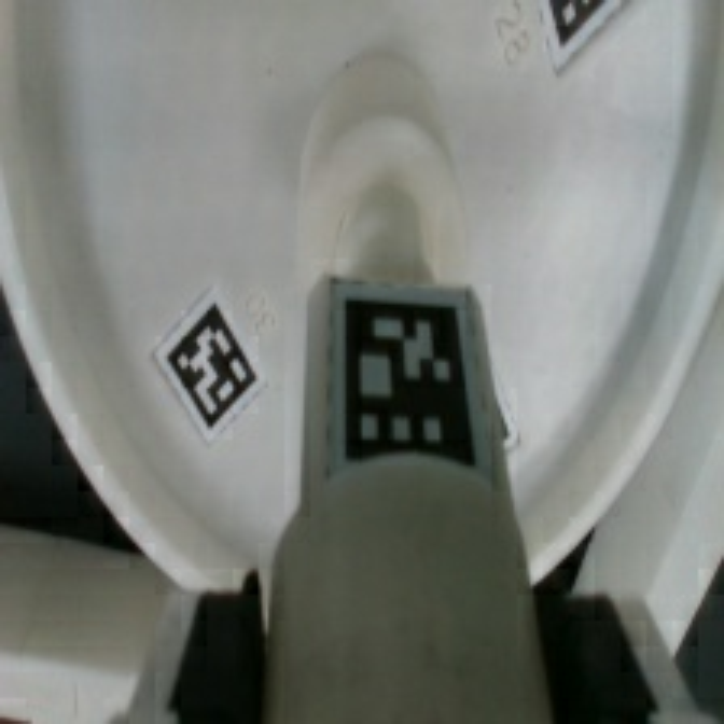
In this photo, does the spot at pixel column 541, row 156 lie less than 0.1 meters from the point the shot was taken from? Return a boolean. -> false
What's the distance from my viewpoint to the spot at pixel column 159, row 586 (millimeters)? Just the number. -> 185
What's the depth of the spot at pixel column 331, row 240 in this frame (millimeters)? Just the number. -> 109
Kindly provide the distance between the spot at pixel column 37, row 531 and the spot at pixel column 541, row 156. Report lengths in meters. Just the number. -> 0.184
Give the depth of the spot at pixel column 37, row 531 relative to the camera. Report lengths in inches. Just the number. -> 7.2
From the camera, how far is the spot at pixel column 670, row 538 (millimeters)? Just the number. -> 166
